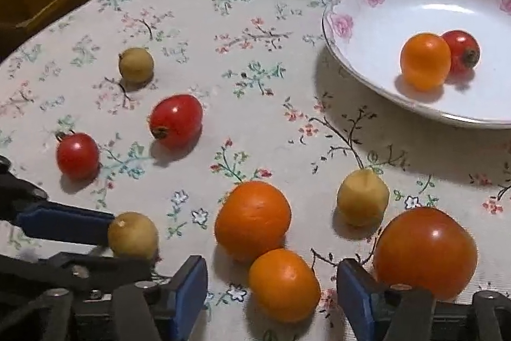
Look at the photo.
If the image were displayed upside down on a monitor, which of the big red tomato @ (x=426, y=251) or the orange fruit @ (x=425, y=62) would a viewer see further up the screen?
the big red tomato

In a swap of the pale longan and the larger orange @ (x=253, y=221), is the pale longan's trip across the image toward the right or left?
left

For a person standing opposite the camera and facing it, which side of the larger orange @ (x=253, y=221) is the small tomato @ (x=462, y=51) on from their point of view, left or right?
left

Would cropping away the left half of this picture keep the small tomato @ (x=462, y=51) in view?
yes

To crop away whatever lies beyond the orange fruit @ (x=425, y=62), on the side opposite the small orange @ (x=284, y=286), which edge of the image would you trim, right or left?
right

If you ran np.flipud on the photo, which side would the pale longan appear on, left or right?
right

